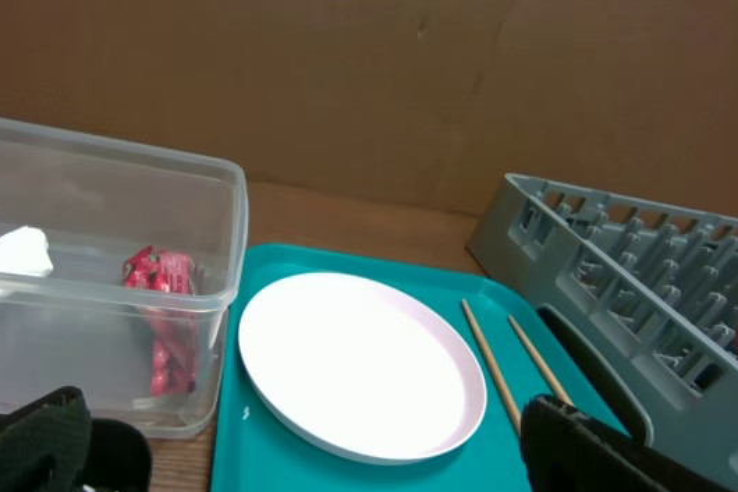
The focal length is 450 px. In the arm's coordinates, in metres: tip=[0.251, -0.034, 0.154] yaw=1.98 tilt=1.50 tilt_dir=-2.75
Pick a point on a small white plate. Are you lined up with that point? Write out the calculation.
Small white plate: pixel (364, 367)
Where the gripper would land, going straight down: below the picture
Offset right in the picture ≈ 0.083 m
Offset up in the picture ≈ 0.187 m
Picture right, in the arm's axes = (cos(yaw), sin(yaw)) = (cos(1.98), sin(1.98)) = (-0.398, 0.917)
Picture up, in the arm's axes = (-sin(yaw), cos(yaw)) = (-0.917, -0.398)
Move = offset right × picture right + offset up × picture up = 0.083 × (-0.398, 0.917) + 0.187 × (-0.917, -0.398) = (-0.205, 0.002) m
Target = tip + move = (0.251, -0.034) + (-0.205, 0.002) = (0.046, -0.032) m
Length of the move = √((-0.205)² + 0.002²) = 0.205 m
Lined up (within 0.02 m)? 0.205 ≥ 0.02, so no
